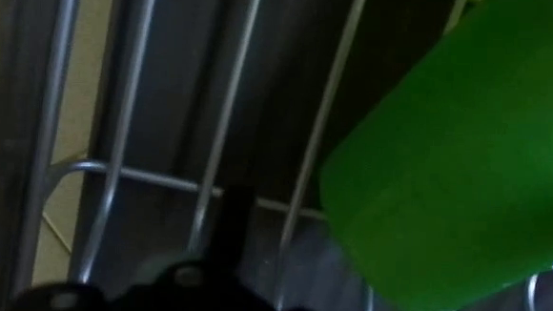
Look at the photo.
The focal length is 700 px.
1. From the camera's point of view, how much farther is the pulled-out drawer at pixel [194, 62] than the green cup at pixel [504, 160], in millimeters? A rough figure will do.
approx. 68 mm
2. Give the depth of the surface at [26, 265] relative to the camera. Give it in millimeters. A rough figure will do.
approx. 210 mm
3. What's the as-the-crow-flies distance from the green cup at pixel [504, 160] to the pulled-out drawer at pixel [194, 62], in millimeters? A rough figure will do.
approx. 110 mm
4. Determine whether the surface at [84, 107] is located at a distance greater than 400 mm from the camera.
no
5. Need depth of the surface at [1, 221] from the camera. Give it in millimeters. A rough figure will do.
approx. 178 mm
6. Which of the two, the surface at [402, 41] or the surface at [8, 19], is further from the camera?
the surface at [402, 41]
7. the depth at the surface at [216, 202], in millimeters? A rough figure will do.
approx. 246 mm
